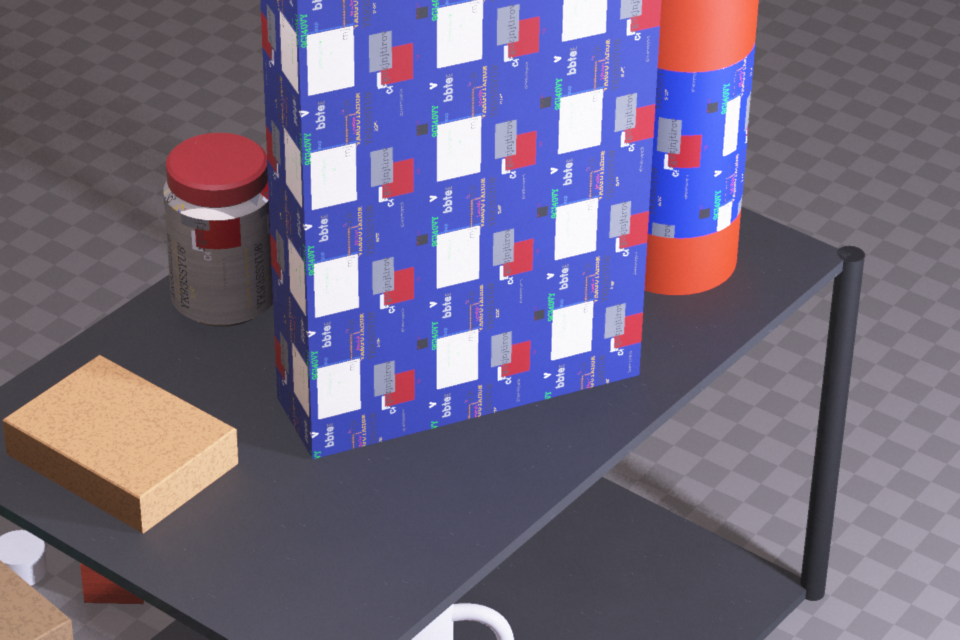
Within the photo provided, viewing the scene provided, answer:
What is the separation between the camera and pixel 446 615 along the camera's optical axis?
1.625 meters

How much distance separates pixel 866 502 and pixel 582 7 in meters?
0.600

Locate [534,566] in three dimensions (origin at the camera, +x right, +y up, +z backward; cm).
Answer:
(3.5, -16.0, -177.3)

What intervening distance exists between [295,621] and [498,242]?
0.732ft

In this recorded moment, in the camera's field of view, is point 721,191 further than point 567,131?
Yes

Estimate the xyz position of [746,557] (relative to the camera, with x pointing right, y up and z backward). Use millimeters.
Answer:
(173, -155, -1782)

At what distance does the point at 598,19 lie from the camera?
1.358m

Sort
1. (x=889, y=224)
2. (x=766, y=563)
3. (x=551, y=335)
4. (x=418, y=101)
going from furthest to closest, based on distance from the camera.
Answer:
1. (x=889, y=224)
2. (x=766, y=563)
3. (x=551, y=335)
4. (x=418, y=101)

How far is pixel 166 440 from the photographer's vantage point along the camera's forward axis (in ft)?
4.669

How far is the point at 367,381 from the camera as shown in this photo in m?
1.434

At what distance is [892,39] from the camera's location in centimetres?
231.6

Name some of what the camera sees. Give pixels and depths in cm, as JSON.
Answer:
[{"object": "cap", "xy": [24, 555], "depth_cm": 175.7}, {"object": "box", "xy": [121, 443], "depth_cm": 142.1}]

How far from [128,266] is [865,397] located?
1.818 ft

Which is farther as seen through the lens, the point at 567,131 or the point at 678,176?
the point at 678,176

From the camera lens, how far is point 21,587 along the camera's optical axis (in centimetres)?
168.7

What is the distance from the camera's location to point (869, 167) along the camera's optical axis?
2.161 m

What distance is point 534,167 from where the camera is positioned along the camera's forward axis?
1.396 meters

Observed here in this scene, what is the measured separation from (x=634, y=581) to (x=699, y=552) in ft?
0.171
